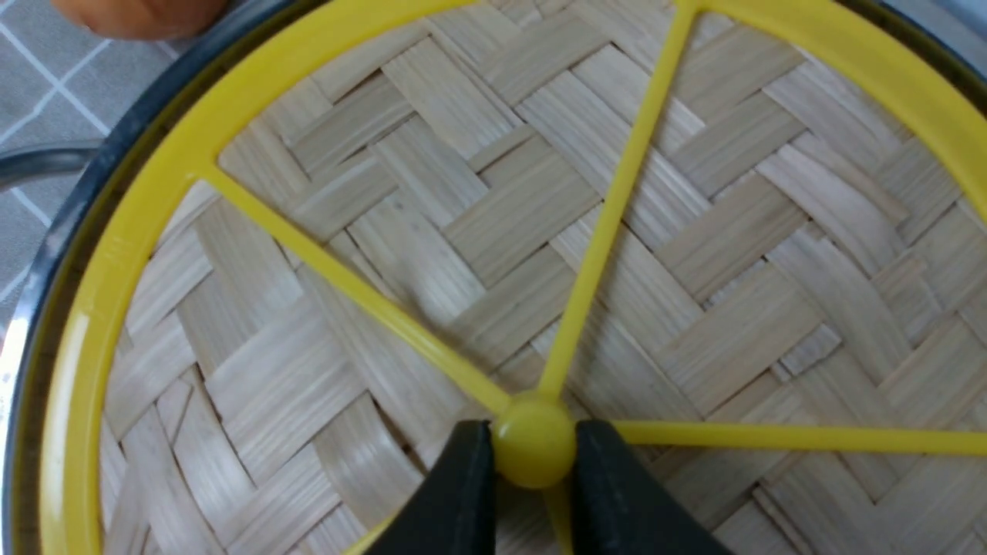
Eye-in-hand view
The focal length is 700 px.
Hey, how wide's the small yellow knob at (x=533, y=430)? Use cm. 1.3 cm
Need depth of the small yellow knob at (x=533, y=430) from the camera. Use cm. 10.5 cm
